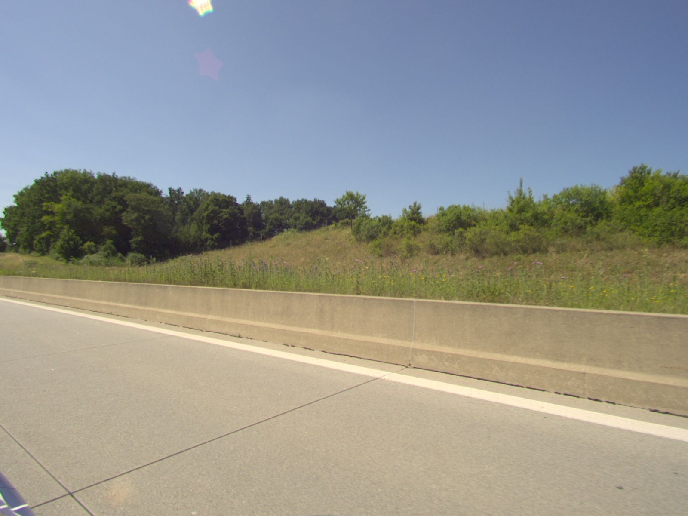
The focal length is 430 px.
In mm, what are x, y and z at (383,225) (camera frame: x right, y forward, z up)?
(4077, 45131, 3253)

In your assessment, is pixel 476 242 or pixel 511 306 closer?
pixel 511 306

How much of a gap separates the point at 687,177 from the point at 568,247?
8413 millimetres

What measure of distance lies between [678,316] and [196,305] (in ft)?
27.7

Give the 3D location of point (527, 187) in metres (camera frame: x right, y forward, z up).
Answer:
(15.77, 37.62, 5.86)

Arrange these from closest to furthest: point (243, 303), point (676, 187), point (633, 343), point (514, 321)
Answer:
point (633, 343) < point (514, 321) < point (243, 303) < point (676, 187)

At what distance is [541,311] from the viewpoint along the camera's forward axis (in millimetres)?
5163

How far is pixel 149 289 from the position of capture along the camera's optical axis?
1106 centimetres

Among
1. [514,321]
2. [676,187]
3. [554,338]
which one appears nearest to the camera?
[554,338]

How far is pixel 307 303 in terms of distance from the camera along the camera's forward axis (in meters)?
7.43

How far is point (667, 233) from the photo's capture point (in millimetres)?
27473

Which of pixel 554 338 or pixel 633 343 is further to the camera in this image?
pixel 554 338

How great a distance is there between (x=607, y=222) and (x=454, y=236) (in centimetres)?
1131

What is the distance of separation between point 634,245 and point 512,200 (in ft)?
37.2

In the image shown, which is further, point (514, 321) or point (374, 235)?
point (374, 235)

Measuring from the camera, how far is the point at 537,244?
32397 millimetres

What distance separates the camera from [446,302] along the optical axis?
5.88 meters

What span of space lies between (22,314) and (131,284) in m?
3.75

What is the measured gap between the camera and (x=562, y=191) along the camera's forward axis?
34.6 meters

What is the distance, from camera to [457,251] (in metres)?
36.2

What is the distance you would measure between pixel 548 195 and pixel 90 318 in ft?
111

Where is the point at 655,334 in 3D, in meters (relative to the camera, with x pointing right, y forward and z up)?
(3.12, 4.45, -0.75)

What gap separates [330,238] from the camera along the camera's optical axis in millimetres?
51196
